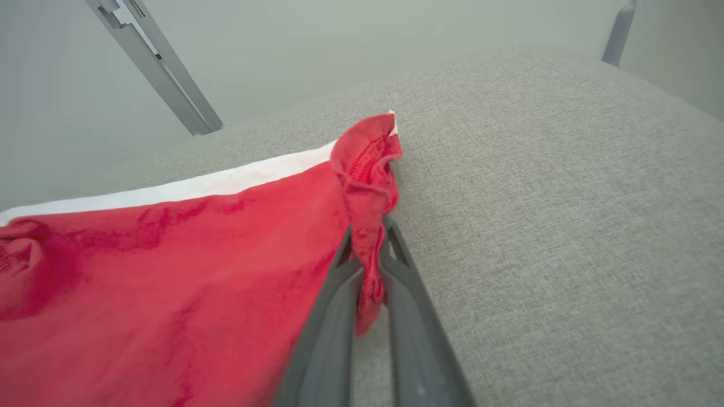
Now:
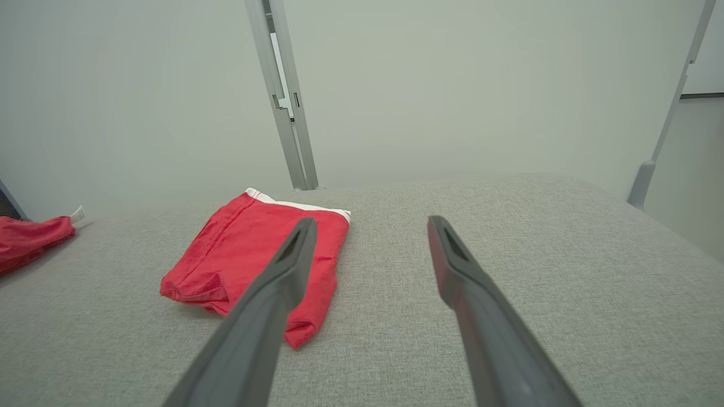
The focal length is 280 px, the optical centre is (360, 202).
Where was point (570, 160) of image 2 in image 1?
[532, 20]
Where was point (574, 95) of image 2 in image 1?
out of view
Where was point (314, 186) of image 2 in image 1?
[219, 126]
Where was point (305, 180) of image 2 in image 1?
[204, 120]
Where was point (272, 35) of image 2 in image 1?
out of view
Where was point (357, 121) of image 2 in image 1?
[238, 19]
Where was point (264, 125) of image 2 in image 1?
[111, 57]
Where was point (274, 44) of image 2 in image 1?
out of view
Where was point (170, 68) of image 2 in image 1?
out of view
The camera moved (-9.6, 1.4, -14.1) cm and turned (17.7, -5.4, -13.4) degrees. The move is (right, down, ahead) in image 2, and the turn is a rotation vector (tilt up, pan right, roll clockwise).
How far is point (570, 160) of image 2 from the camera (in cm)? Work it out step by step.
Match in image 1: (532, 20)
Lens distortion: small
Without the rotation = (532, 20) rotated by (-17.7, 5.4, 13.4) degrees = (574, 160)
Shift in x = 574 - 570 = 4 px, too small to triangulate
Depth: about 75.9 cm
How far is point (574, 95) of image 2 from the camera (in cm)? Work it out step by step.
Match in image 1: out of view, so can't triangulate
Depth: about 67.9 cm
